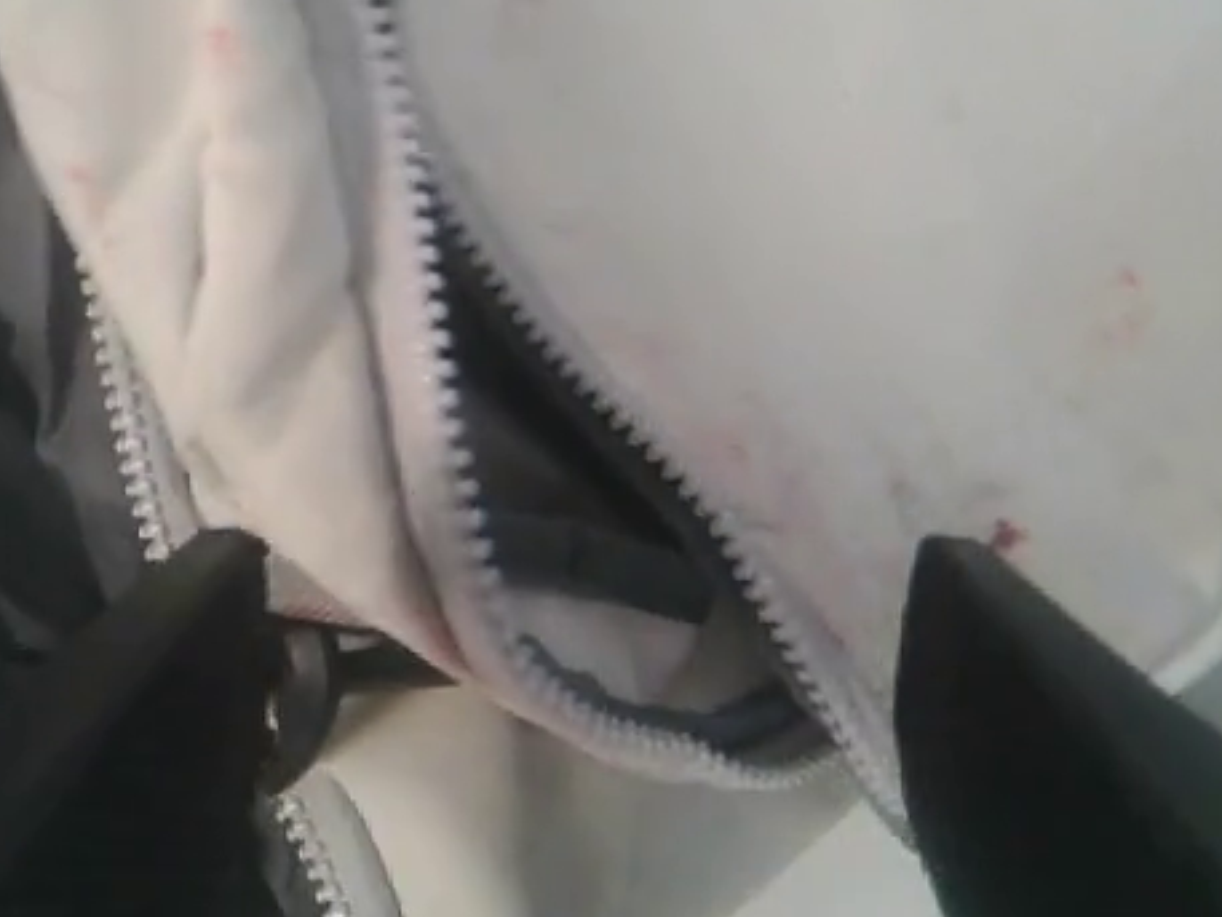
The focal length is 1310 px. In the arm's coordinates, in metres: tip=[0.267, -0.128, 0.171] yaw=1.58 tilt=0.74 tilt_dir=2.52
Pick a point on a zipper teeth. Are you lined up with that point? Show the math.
Zipper teeth: pixel (378, 22)
Where the gripper would land if lowered vertically: (429, 600)
Gap right in the picture ~ -0.007 m
Gap up in the picture ~ 0.073 m
Picture right, in the arm's axes = (cos(yaw), sin(yaw)) = (cos(1.58), sin(1.58)) = (-0.009, 1.000)
Picture up, in the arm's axes = (-sin(yaw), cos(yaw)) = (-1.000, -0.009)
Move = gap right * picture right + gap up * picture up = -0.007 * (-0.009, 1.000) + 0.073 * (-1.000, -0.009) = (-0.073, -0.008) m
Target = tip + move = (0.267, -0.128) + (-0.073, -0.008) = (0.194, -0.136) m
Length of the move = sqrt((-0.073)**2 + (-0.008)**2) = 0.073 m
Lined up (within 0.02 m)? 0.073 >= 0.02, so no
